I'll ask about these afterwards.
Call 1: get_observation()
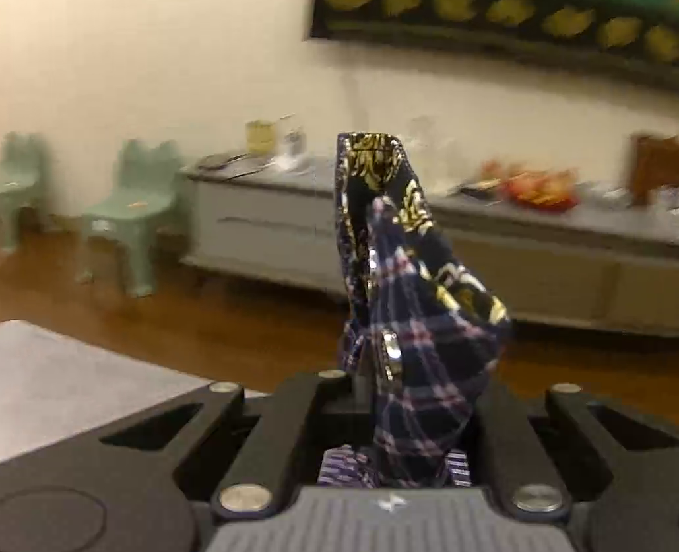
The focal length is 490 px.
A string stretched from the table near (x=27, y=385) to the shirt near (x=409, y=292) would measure 0.53 m.
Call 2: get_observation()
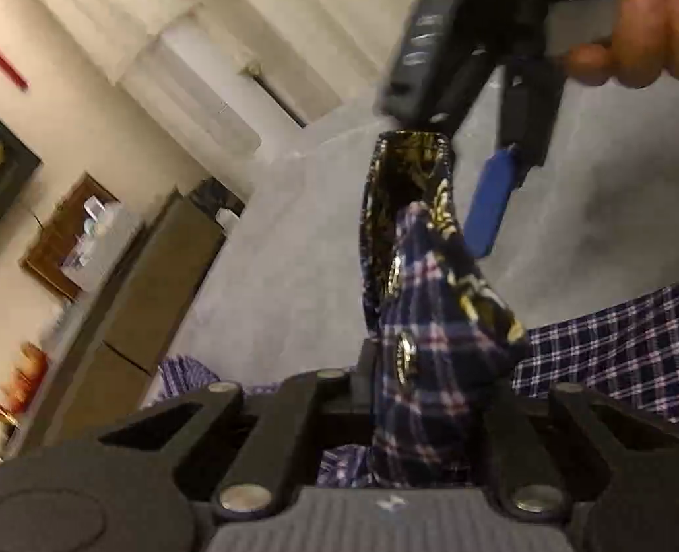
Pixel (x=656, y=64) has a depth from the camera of 0.14 m.
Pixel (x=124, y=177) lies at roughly 1.69 m from the camera.
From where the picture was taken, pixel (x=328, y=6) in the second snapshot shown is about 1.50 m away.
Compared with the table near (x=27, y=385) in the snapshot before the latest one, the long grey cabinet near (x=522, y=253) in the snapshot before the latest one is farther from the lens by 0.73 m.
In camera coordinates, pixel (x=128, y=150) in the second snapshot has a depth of 1.71 m.
